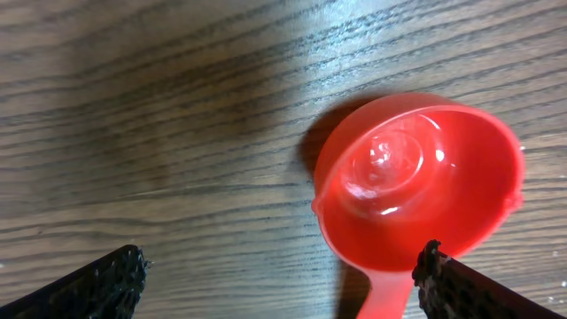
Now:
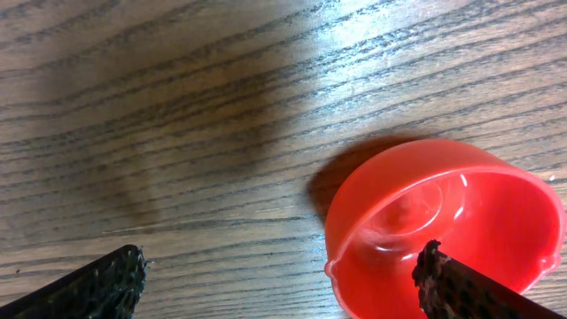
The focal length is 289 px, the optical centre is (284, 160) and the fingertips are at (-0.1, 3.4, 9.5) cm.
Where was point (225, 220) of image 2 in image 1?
[226, 185]
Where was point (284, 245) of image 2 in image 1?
[280, 209]
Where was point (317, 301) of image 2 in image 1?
[311, 264]
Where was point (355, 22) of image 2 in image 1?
[341, 4]
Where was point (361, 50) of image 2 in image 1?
[347, 29]
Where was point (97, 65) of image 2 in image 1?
[113, 42]
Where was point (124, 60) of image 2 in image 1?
[138, 38]
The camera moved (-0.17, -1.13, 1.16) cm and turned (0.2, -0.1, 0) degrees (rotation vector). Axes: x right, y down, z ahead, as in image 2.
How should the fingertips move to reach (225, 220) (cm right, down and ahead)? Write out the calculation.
Match in image 1: (226, 185)
Lens distortion: small
Corrected for the turn = (226, 185) rotated by (-0.2, 0.1, 0) degrees = (227, 186)
Disparity in y = 186 - 220 = -34 px
Pixels from centre = 186 - 160 = 26 px
Depth = (focal length * move down - pixels from centre * move ahead) / disparity = (289 * (-1.13) - 26 * 1.16) / (-34) = (-326.57 - 30.16) / (-34) = -356.73 / (-34) = 10.5 cm
Right of the camera = (x - centre x) * depth / focal length = (225 - 284) * 10.5 / 289 = -2.1 cm
Down from the camera = (y - centre y) * depth / focal length = (220 - 160) * 10.5 / 289 = 2.2 cm
From the fingertips = (right, down, depth) - fingertips = (-2.1, 2.2, 10.5) - (-0.1, 3.4, 9.5) = (-2.0, -1.2, 1.0) cm
Between the fingers? maybe
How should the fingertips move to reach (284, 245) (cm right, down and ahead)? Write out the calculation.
Match in image 1: (280, 209)
Lens distortion: small
Corrected for the turn = (280, 209) rotated by (-0.2, 0.1, 0) degrees = (281, 210)
Disparity in y = 210 - 245 = -35 px
Pixels from centre = 210 - 160 = 50 px
Depth = (focal length * move down - pixels from centre * move ahead) / disparity = (289 * (-1.13) - 50 * 1.16) / (-35) = (-326.57 - 58) / (-35) = -384.57 / (-35) = 11.0 cm
Right of the camera = (x - centre x) * depth / focal length = (284 - 284) * 11.0 / 289 = 0.0 cm
Down from the camera = (y - centre y) * depth / focal length = (245 - 160) * 11.0 / 289 = 3.2 cm
From the fingertips = (right, down, depth) - fingertips = (0.0, 3.2, 11.0) - (-0.1, 3.4, 9.5) = (0.1, -0.2, 1.5) cm
Between the fingers? maybe
